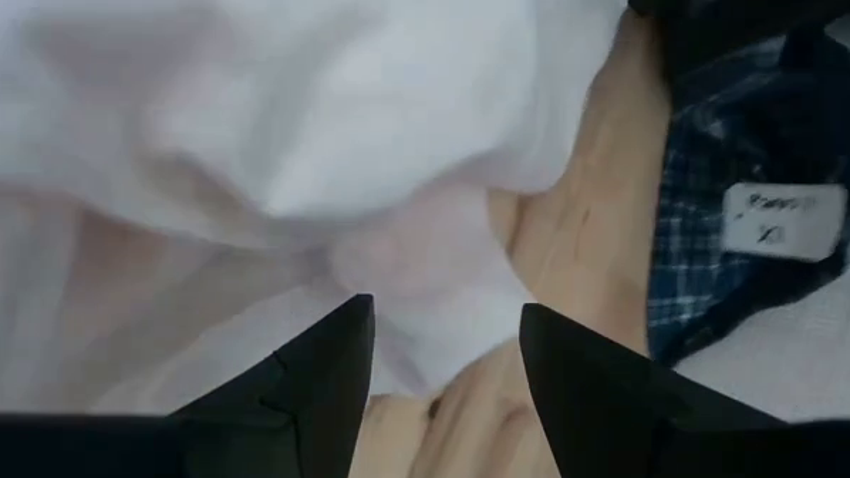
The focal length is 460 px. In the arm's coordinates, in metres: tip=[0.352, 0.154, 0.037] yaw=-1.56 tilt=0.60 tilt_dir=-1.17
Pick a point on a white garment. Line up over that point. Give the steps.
White garment: at (233, 124)
Going straight down, the gripper lands at: (351, 291)
Error right in the image ~ -0.036 m
Error up in the image ~ 0.050 m
Image right, in the arm's axes = (cos(yaw), sin(yaw)) = (cos(-1.56), sin(-1.56)) = (0.011, -1.000)
Image up, in the arm's axes = (-sin(yaw), cos(yaw)) = (1.000, 0.011)
Move = error right * image right + error up * image up = -0.036 * (0.011, -1.000) + 0.050 * (1.000, 0.011) = (0.050, 0.037) m
Goal = tip + move = (0.352, 0.154) + (0.050, 0.037) = (0.402, 0.191) m
Distance to move = sqrt(0.050**2 + 0.037**2) = 0.062 m
Lined up already (within 0.02 m)? 0.062 >= 0.02, so no
